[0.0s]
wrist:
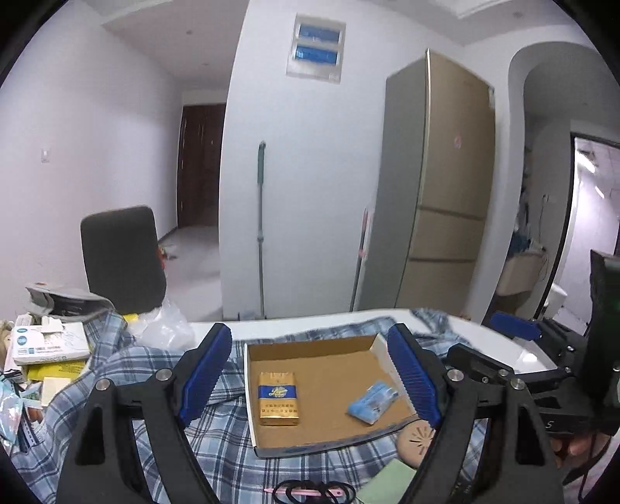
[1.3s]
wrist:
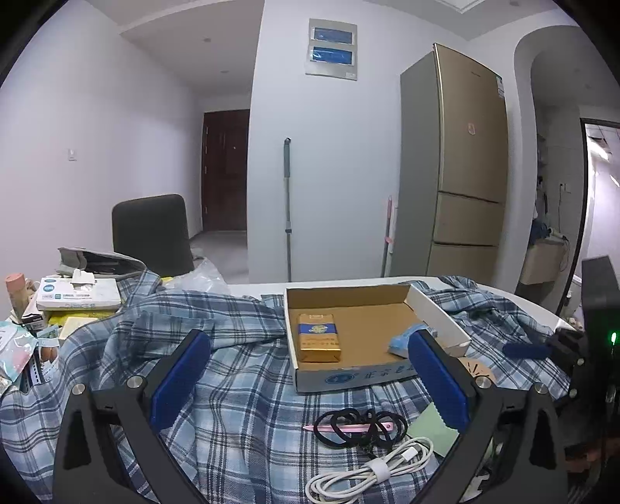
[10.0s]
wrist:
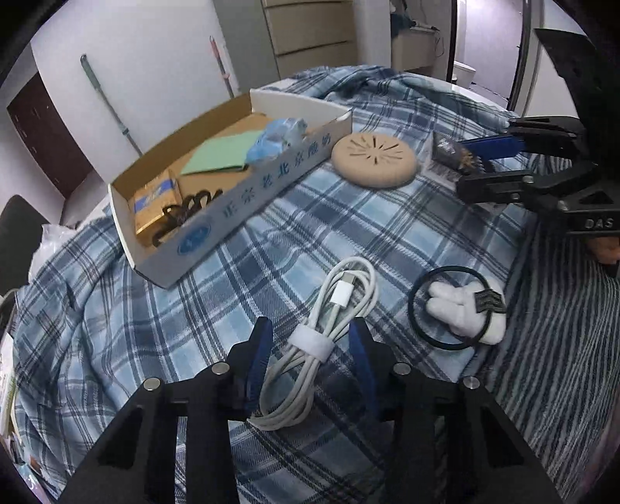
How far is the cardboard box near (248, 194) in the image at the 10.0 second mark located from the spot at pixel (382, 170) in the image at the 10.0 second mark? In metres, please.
approx 0.11 meters
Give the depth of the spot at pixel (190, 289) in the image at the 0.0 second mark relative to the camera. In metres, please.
2.00 meters or so.
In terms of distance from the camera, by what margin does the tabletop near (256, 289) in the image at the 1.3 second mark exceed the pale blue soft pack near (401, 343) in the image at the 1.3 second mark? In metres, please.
Estimated 0.20 meters.
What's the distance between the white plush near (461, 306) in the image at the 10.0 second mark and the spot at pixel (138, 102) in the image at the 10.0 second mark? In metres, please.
About 1.42 meters.
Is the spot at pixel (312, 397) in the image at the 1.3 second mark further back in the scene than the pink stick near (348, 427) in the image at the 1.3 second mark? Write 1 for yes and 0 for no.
1
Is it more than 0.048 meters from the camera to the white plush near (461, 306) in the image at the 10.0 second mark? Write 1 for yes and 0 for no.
1
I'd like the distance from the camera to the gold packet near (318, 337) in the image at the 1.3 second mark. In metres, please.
Looks like 0.30 meters.
